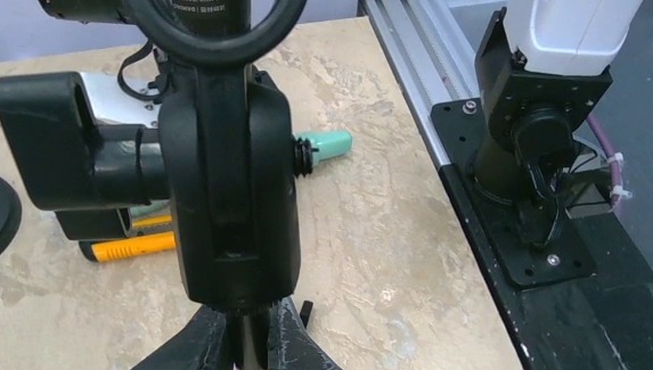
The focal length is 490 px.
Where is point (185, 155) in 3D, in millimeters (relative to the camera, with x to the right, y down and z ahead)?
(-24, -5, 81)

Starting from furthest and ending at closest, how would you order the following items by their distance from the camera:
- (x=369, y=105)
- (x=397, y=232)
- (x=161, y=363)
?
(x=369, y=105) > (x=397, y=232) > (x=161, y=363)

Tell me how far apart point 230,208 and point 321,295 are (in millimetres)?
306

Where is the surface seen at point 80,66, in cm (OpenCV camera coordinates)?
(-27.4, -13.2, 52.9)

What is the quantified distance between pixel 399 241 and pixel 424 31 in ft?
0.931

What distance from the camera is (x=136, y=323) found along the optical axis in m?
0.354

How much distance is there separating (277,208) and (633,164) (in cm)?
47.9

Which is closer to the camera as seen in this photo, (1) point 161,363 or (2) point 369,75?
(1) point 161,363

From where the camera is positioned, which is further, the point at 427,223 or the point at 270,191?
the point at 427,223

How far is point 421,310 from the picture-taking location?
378mm

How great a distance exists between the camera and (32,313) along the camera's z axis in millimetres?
352

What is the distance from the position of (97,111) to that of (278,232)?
278 mm

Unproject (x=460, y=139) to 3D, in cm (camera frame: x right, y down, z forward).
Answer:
(12.4, -4.2, 47.7)

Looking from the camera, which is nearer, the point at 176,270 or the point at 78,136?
the point at 78,136

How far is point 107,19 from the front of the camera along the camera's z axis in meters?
0.297

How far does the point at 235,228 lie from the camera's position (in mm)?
87

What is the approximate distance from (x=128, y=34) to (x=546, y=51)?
1.479 feet

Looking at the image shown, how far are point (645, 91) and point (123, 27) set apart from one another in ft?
1.843

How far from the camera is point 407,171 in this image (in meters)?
0.462

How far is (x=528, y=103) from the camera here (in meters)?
0.336

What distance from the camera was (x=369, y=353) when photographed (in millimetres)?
354

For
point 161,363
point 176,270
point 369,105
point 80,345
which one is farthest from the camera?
point 369,105

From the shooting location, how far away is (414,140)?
48.6 cm
